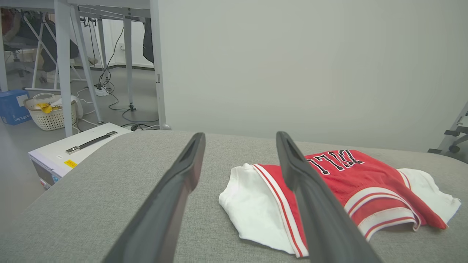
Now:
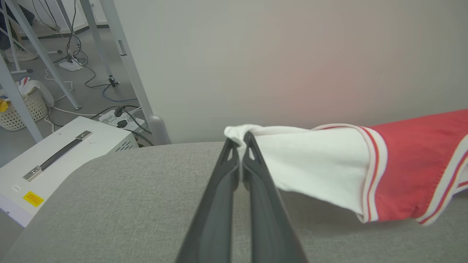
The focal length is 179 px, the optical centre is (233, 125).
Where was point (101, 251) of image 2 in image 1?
[140, 153]
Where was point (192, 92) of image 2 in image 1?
[192, 113]
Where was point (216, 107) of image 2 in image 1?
[207, 124]
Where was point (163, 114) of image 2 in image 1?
[174, 124]
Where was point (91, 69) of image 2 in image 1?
[115, 96]
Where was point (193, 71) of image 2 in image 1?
[195, 99]
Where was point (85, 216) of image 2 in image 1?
[132, 144]
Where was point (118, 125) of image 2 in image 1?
hidden
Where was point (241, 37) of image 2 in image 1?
[225, 83]
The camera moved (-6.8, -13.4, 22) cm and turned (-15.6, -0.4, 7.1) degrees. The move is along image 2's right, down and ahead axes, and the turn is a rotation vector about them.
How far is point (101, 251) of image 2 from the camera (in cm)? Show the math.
Match in image 1: (140, 153)
Lens distortion: too large to triangulate
Depth by eye ≈ 15.3 cm
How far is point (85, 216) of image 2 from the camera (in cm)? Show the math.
Match in image 1: (132, 144)
Lens distortion: too large to triangulate
Depth by eye ≈ 17.9 cm
